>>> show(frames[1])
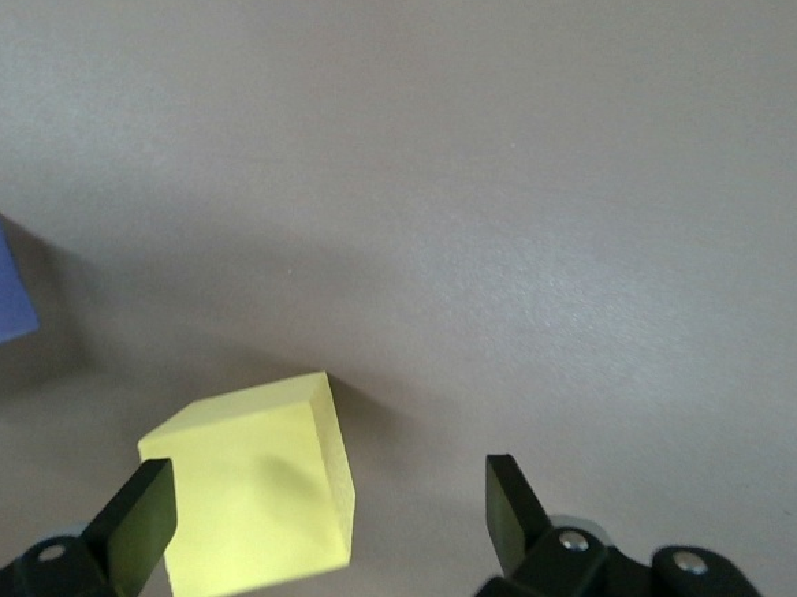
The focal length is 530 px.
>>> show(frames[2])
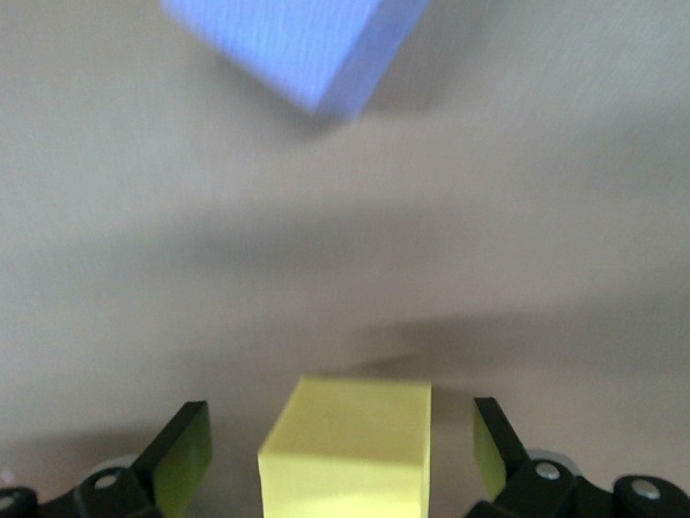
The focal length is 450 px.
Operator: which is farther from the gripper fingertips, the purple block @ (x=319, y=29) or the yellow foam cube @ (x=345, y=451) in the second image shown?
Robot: the purple block
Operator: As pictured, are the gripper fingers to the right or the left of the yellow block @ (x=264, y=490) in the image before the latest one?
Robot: right
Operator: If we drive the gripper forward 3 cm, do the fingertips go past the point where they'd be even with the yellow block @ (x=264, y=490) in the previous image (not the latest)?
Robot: yes
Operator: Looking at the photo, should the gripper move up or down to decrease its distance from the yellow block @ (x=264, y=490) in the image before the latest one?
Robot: down
